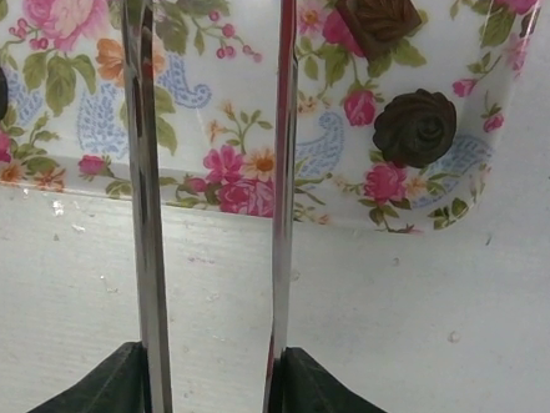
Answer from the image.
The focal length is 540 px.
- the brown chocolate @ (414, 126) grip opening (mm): 29
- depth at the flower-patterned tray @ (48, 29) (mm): 200
